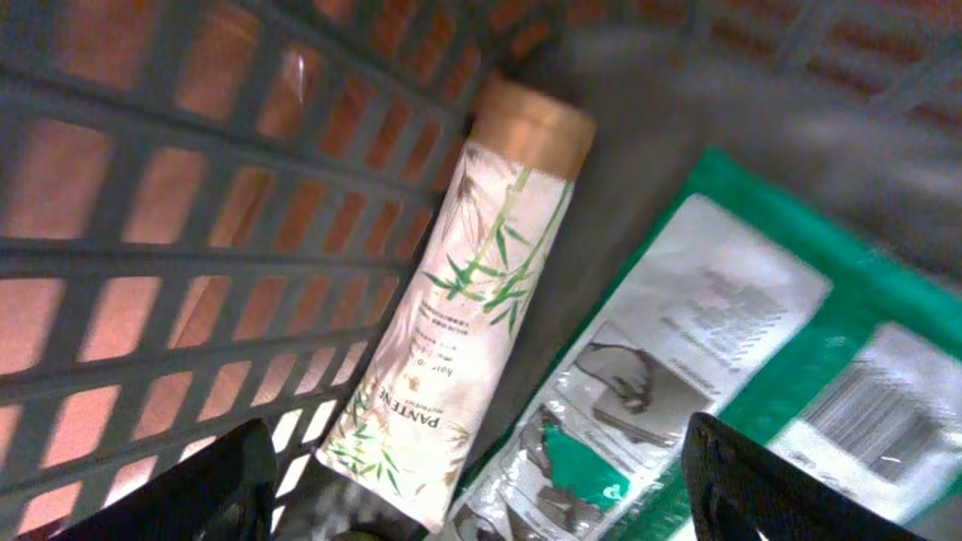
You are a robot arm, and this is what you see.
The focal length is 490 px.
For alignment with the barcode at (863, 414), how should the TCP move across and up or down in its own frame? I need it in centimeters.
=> Right by 13.8 centimeters and down by 5.0 centimeters.
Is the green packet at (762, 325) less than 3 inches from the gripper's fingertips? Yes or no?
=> No.
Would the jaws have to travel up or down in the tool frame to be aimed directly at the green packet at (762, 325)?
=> Down.
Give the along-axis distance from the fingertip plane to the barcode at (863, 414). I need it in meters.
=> 0.063 meters.
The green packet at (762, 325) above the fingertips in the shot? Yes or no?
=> Yes.
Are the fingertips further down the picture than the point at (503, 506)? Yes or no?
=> No.
